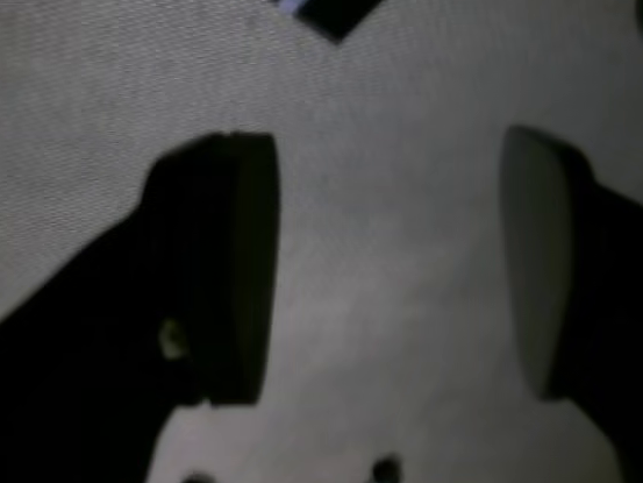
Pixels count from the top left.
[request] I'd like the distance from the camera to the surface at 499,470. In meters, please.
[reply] 1.480 meters
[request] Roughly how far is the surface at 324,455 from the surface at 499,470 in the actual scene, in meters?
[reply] 0.461 meters
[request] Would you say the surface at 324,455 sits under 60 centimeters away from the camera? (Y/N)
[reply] N
